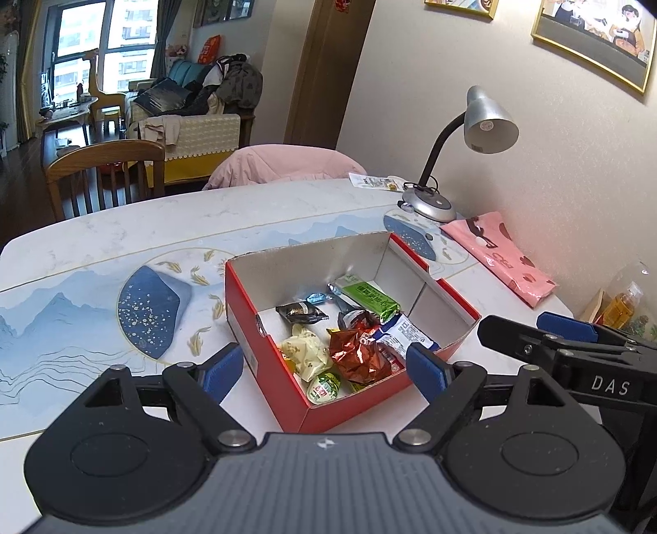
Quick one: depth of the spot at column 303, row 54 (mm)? About 1854 millimeters.
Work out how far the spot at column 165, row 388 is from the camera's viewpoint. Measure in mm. About 82 millimeters.
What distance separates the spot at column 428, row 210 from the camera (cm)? About 84.0 centimeters.
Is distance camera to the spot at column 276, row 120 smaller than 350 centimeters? Yes.
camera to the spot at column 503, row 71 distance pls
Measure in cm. About 68.1 centimeters.
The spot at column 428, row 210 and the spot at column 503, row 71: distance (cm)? About 53.9 centimeters.
